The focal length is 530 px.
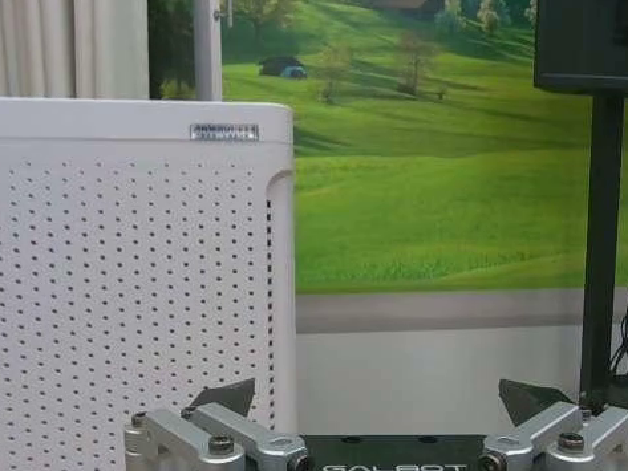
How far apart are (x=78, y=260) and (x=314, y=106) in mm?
654

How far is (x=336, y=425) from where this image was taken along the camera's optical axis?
1.122 meters

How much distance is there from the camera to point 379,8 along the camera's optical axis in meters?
1.094

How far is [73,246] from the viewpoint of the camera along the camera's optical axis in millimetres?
567

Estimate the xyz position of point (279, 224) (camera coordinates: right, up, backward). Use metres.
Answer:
(-0.037, 0.011, -0.585)

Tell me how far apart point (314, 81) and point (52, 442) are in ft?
2.638

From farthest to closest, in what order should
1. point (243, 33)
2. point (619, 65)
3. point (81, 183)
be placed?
point (243, 33), point (619, 65), point (81, 183)

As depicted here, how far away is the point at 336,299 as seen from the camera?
1115mm

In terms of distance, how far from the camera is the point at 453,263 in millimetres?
1119

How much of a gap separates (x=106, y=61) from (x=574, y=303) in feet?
3.456

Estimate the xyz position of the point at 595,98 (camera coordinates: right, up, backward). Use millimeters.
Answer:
(545, 265, -992)

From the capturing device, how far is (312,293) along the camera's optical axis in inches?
43.81

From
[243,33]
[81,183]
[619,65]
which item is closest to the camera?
[81,183]

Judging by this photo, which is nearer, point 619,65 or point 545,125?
point 619,65

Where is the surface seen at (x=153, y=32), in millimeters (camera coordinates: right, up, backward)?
(-315, 400, -1082)

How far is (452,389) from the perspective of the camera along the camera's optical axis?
113.1cm

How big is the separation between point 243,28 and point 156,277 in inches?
27.25

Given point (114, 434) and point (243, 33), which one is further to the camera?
point (243, 33)

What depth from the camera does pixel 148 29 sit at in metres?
1.082

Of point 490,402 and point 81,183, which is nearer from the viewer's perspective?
point 81,183

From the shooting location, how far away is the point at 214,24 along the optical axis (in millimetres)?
1086

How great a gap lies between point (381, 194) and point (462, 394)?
19.00 inches

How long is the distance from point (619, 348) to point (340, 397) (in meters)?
0.643
